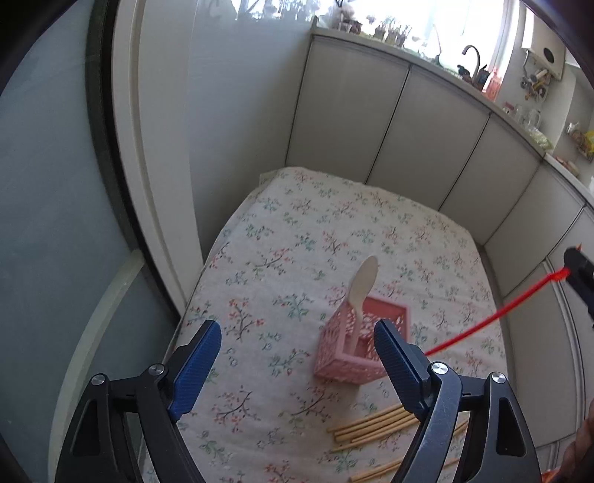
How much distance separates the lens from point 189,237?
24.3 centimetres

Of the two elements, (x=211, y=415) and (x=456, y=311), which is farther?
(x=456, y=311)

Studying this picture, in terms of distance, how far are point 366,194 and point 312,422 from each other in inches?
20.05

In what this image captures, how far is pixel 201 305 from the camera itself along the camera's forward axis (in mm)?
272

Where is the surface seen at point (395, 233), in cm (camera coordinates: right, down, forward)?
(21.6, -6.2, 47.7)

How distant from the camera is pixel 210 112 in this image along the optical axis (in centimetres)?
34.7

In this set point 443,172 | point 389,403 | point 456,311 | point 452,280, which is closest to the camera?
point 389,403

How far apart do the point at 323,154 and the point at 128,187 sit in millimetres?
992

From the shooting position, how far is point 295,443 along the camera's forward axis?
20.0cm

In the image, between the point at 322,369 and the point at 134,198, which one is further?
the point at 322,369

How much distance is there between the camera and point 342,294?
348 mm

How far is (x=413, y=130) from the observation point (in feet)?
2.501

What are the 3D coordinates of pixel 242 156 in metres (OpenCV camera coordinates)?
(-0.155, -0.291, 0.578)

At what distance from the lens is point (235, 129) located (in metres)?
0.474

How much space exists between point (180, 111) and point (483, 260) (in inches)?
58.10

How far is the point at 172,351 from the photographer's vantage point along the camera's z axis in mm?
236

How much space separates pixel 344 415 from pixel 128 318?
265 millimetres
